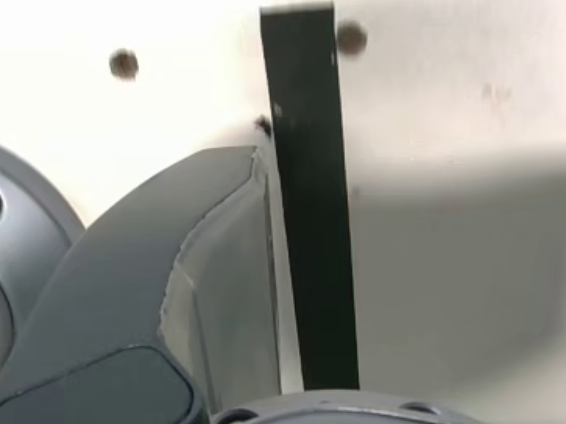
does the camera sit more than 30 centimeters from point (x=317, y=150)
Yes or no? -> No.
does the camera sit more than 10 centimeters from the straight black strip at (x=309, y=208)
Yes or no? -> Yes.
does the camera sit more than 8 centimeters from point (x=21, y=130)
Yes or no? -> Yes.
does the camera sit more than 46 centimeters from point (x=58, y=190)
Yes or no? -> No.
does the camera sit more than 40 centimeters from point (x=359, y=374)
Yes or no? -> No.
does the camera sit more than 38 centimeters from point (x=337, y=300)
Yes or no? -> No.
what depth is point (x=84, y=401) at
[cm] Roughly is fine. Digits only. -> 7
